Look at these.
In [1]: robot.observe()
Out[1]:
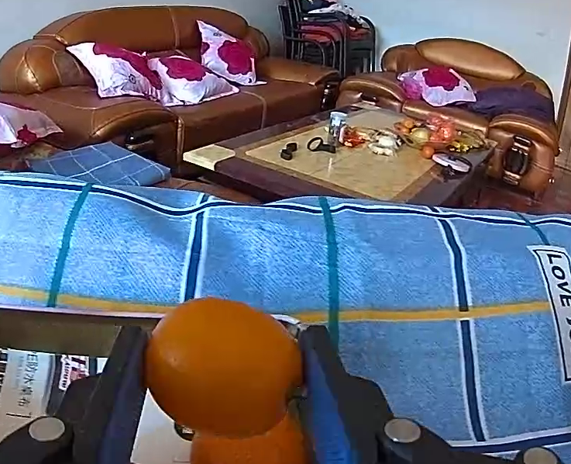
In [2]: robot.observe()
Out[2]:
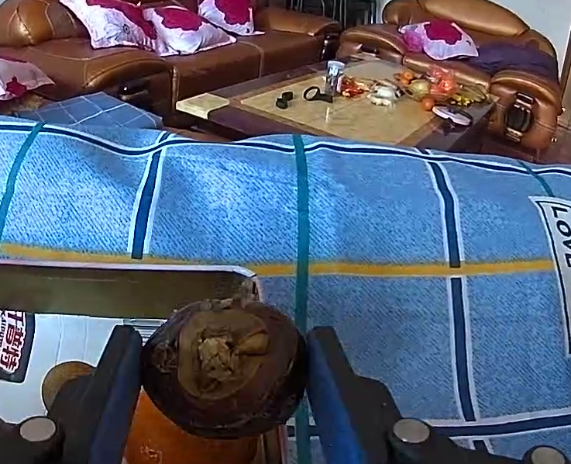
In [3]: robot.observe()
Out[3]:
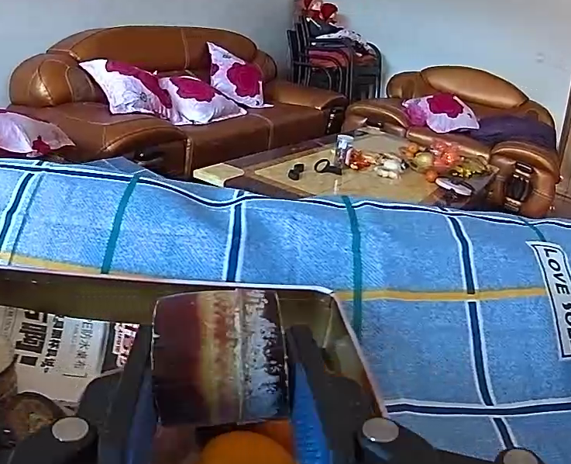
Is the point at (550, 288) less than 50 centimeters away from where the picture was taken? Yes
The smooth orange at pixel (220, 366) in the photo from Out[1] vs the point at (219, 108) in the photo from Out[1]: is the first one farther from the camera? No
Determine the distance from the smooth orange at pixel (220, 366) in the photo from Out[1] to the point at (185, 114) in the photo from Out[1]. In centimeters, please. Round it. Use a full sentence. Measured in 3D, the distance from the smooth orange at pixel (220, 366) in the photo from Out[1] to the point at (185, 114) in the photo from Out[1] is 217 centimeters.
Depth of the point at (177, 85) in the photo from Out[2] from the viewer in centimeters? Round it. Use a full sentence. From the lens, the point at (177, 85) in the photo from Out[2] is about 202 centimeters away.
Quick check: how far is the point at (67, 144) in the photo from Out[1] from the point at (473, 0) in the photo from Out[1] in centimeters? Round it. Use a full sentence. Measured point to point, the point at (67, 144) in the photo from Out[1] and the point at (473, 0) in the photo from Out[1] are 344 centimeters apart.
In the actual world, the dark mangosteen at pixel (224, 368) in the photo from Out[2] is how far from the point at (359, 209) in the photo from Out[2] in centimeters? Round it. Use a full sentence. The vector from the dark mangosteen at pixel (224, 368) in the photo from Out[2] to the point at (359, 209) in the photo from Out[2] has a length of 15 centimeters.
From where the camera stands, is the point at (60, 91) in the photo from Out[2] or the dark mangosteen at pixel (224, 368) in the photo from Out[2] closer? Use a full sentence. Checking the point at (60, 91) in the photo from Out[2] against the dark mangosteen at pixel (224, 368) in the photo from Out[2], the one with less depth is the dark mangosteen at pixel (224, 368) in the photo from Out[2].
